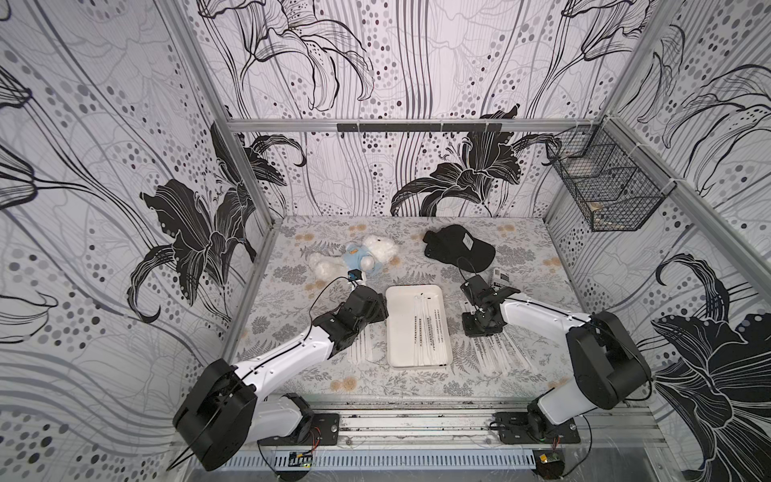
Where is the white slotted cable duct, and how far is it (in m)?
(484, 460), 0.712 m
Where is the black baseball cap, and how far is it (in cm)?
(454, 245), 107.4 cm
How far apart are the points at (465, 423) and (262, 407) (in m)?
0.508
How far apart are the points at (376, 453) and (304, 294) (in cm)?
52.6
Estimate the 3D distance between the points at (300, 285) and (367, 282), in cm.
23.8
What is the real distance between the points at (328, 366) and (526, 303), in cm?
58.2
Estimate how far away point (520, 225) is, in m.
1.221
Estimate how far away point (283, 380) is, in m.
0.506
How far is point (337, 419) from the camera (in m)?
0.772
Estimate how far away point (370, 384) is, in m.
0.829
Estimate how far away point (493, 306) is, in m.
0.660
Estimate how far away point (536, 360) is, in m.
0.867
